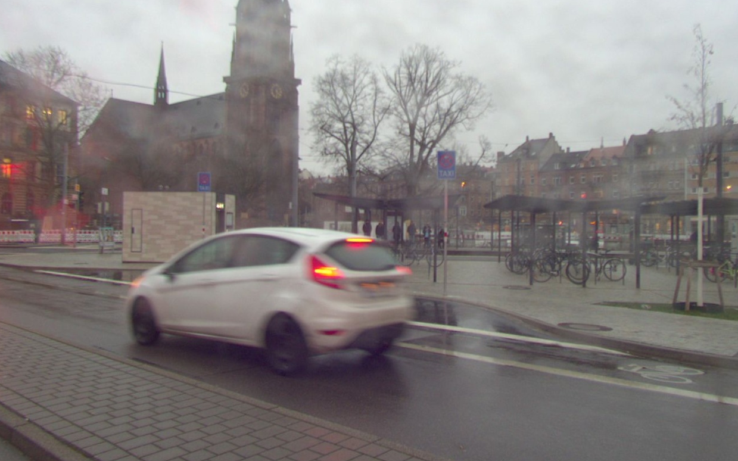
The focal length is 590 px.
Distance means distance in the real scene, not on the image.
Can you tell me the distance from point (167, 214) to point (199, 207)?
51.5 inches

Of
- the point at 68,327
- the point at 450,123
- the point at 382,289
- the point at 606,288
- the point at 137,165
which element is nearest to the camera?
the point at 382,289

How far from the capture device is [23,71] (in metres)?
66.9

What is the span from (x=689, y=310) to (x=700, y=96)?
440cm

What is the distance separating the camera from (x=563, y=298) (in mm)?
14884

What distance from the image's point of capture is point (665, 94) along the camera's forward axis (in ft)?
41.0

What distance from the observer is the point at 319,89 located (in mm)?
64784

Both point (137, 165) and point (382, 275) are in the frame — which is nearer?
point (382, 275)

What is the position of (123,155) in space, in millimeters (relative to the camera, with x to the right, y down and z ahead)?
(-27635, -8281, 66744)

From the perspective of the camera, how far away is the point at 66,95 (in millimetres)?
63152

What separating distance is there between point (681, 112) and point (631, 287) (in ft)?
19.4

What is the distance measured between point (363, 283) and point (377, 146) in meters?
54.2

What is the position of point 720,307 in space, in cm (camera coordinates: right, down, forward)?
(734, 156, 1247)

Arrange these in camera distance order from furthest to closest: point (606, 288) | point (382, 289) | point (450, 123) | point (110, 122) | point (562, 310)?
point (110, 122) > point (450, 123) > point (606, 288) > point (562, 310) > point (382, 289)

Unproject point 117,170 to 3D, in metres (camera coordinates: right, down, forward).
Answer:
(-29.60, -6.95, 69.60)

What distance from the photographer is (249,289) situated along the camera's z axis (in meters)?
6.13

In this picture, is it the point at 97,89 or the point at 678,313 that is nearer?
the point at 678,313

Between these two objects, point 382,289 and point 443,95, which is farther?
point 443,95

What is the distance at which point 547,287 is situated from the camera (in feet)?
56.0

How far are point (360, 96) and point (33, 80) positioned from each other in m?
35.6

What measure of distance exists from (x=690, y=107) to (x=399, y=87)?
52726 mm

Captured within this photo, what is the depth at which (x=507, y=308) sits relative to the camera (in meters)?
11.5

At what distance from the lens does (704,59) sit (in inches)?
490
